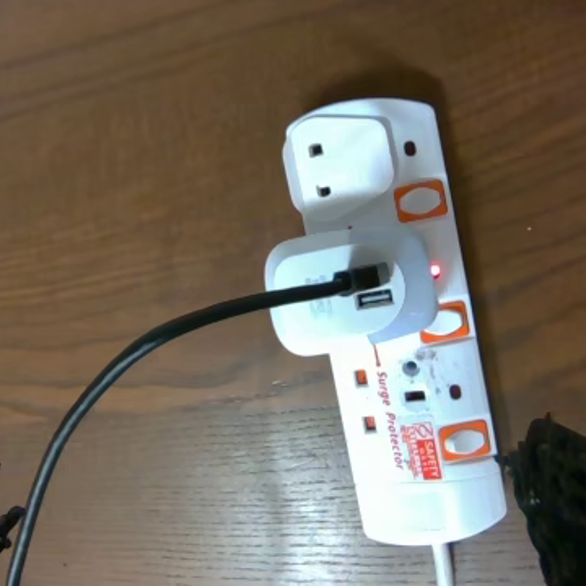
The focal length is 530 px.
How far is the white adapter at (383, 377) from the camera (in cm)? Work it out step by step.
Real span: about 20.6 cm
Edge pixels: (333, 104), (415, 544)
Span in pixels = sqrt((415 - 333)^2 + (544 - 104)^2) = 448 px
Distance from the camera = focal length * real span / span in pixels = 530 * 20.6 / 448 = 24.4 cm
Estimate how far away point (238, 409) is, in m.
0.299
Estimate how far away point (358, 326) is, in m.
0.211
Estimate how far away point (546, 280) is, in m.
0.237
